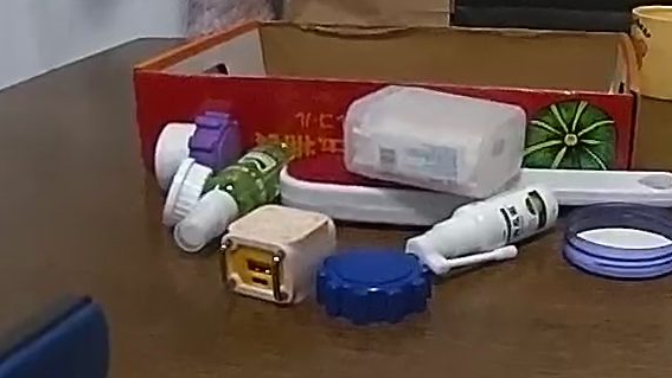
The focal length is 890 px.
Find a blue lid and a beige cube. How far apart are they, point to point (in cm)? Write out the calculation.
Blue lid: pixel (377, 281), depth ≈ 39.4 cm
Beige cube: pixel (276, 250), depth ≈ 40.1 cm
Gap across the image ≈ 4.8 cm
Depth gap = 40.1 − 39.4 = 0.7 cm
Total distance = √(gap across the image² + depth gap²) = √(4.8² + 0.7²) = 4.9 cm
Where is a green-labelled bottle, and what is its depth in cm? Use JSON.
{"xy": [244, 180], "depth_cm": 49.8}
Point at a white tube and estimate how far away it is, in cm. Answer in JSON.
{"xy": [484, 225], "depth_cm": 44.7}
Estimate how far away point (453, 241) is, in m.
0.438
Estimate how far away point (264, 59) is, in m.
0.788
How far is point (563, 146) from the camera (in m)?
0.524
